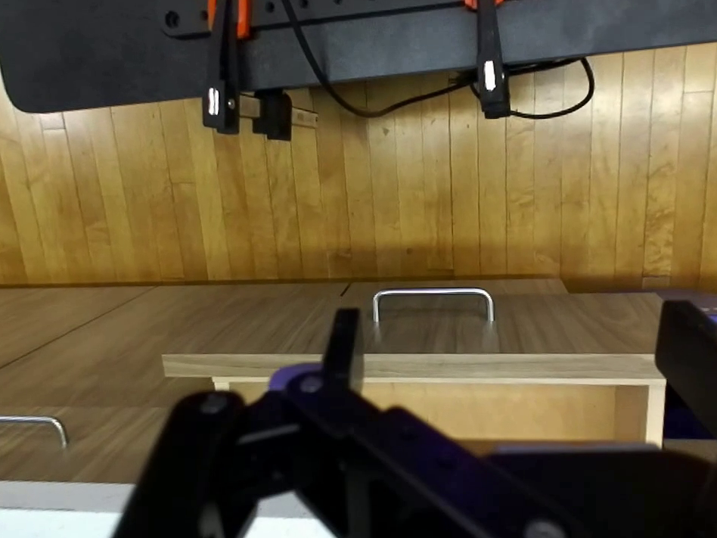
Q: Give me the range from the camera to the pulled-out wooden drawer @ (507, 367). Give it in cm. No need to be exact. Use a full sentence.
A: The distance between the lens and the pulled-out wooden drawer @ (507, 367) is 41 cm.
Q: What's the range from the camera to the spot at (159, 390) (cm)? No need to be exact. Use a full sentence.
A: In camera coordinates, the spot at (159, 390) has a depth of 73 cm.
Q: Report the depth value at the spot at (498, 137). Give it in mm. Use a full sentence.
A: The spot at (498, 137) lies at roughly 1139 mm from the camera.
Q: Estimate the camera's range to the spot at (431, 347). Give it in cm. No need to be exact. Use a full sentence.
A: The spot at (431, 347) sits 43 cm from the camera.
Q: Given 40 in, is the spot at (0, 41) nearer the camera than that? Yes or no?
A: yes
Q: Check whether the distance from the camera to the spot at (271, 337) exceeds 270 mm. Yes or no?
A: yes
